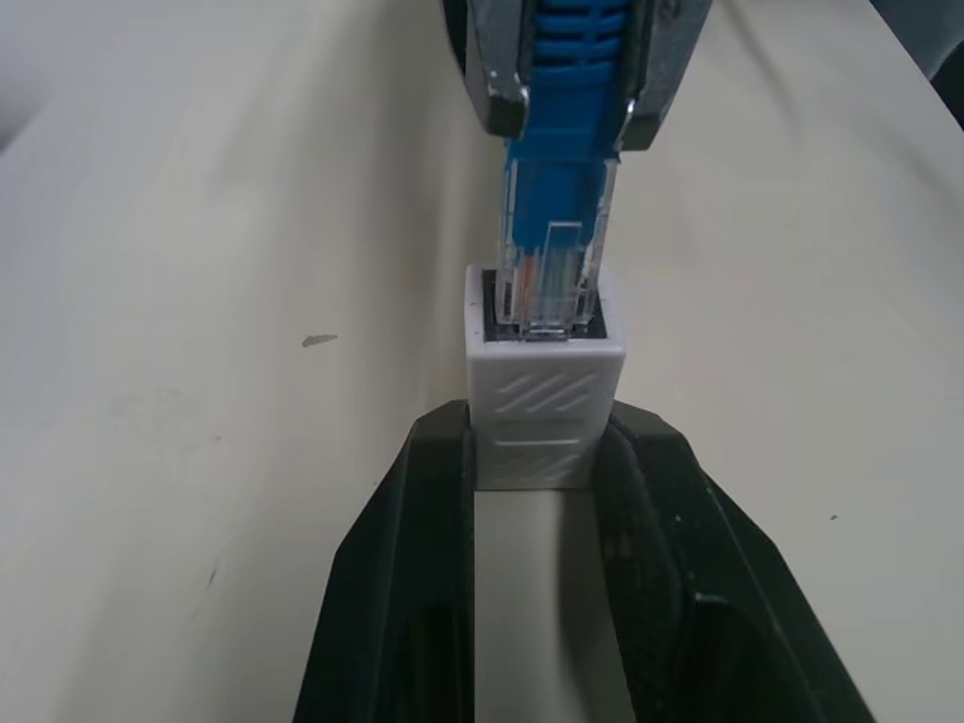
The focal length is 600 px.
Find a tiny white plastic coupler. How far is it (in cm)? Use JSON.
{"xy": [543, 405], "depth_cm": 8.1}
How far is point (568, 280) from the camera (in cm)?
7.1
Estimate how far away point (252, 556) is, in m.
0.096
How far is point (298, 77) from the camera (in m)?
0.188
